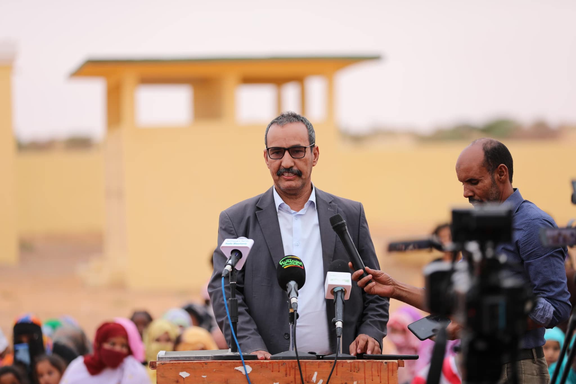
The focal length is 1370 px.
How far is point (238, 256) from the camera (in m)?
6.426
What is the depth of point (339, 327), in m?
6.266
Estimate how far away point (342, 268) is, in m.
6.422
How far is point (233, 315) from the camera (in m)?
6.273
